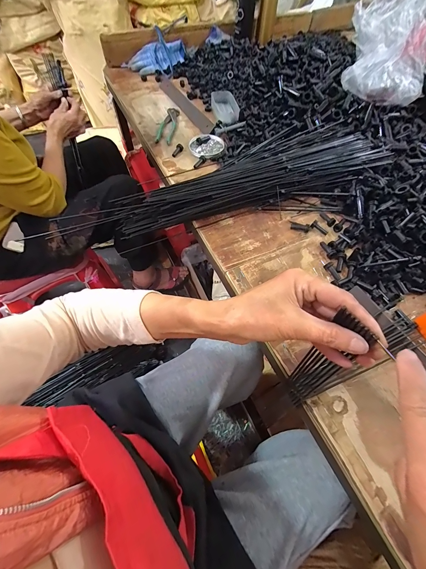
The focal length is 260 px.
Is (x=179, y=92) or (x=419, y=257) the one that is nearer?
(x=419, y=257)

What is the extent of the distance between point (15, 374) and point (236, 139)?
2.211 ft

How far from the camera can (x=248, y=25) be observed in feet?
2.893

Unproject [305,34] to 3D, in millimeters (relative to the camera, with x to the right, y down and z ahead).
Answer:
(353, -955, 979)

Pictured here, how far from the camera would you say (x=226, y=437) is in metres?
0.972

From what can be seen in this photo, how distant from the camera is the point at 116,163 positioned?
956 mm

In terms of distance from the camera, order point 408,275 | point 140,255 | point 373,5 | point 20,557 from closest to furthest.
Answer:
point 20,557 → point 408,275 → point 373,5 → point 140,255

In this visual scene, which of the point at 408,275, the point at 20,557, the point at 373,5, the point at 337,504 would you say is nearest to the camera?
the point at 20,557

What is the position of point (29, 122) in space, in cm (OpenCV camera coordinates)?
(-56.6, -49.9, 79.2)

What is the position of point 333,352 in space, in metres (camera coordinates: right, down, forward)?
(0.112, 0.063, 0.238)

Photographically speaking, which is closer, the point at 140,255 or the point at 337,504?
the point at 337,504

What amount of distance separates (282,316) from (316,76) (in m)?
0.894

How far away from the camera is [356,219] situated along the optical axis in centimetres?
54.6

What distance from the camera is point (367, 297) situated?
0.468 m

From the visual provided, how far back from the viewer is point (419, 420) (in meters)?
0.154

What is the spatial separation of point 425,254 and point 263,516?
0.520 m

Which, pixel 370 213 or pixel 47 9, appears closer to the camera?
pixel 370 213

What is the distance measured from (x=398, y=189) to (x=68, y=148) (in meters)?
0.932

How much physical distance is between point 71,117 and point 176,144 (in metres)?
0.331

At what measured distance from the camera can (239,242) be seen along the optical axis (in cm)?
52.0

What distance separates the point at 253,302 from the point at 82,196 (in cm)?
67.6

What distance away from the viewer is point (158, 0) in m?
1.437

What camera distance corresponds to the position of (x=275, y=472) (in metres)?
0.418
